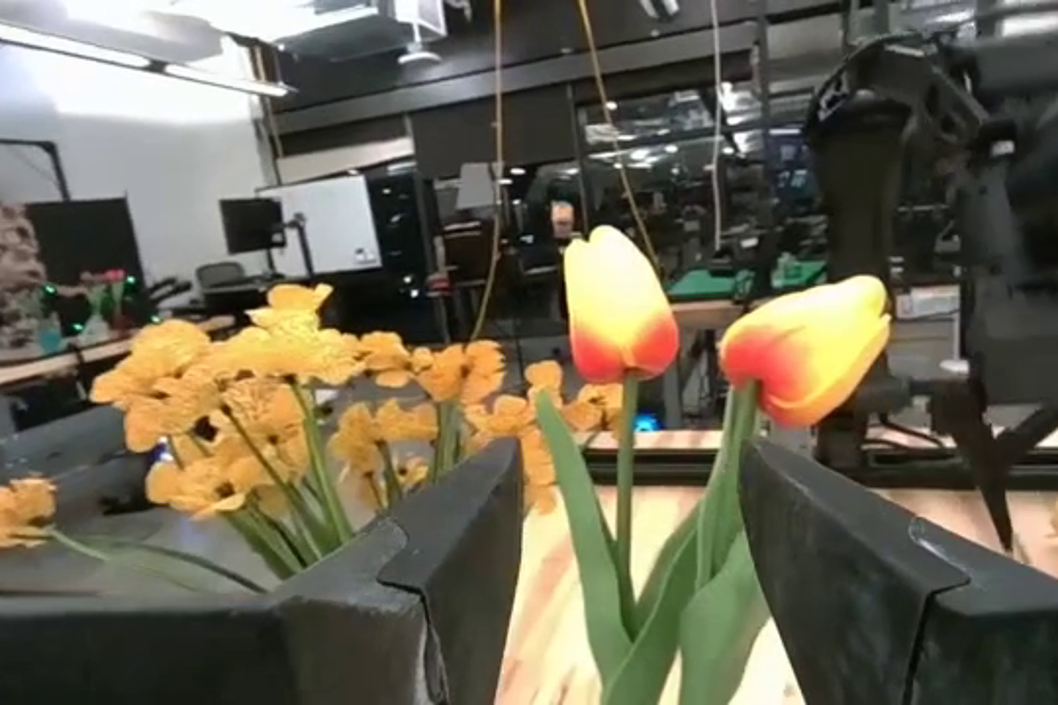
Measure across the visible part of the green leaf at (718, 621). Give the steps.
Real size ≈ 2.0 cm
Edges: (685, 607), (755, 637)
Size in the image = √((755 − 685)² + (637 − 607)²) = 76 px
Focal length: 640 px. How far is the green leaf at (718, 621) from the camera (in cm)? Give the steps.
Distance = focal length × real size / size in the image = 640 × 2.0 / 76 = 16.8 cm
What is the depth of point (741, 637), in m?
0.169
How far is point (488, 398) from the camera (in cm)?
33.1
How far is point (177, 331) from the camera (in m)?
0.220
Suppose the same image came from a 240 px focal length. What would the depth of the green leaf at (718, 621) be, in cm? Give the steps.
Distance = focal length × real size / size in the image = 240 × 2.0 / 76 = 6.3 cm
